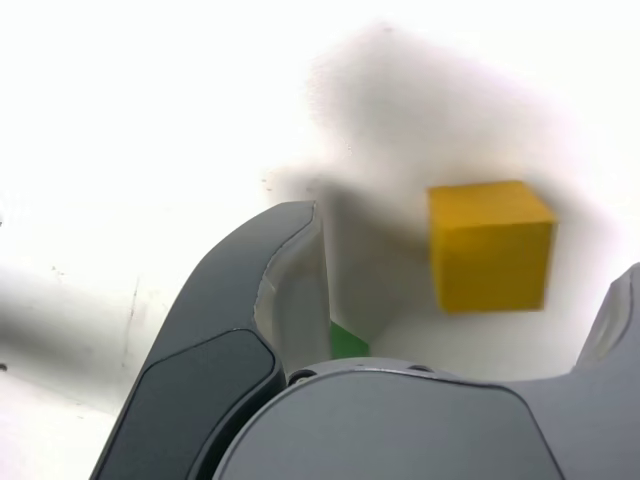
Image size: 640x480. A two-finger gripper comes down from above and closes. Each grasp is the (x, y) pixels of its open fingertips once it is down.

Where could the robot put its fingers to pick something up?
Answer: [[377, 255], [588, 220]]

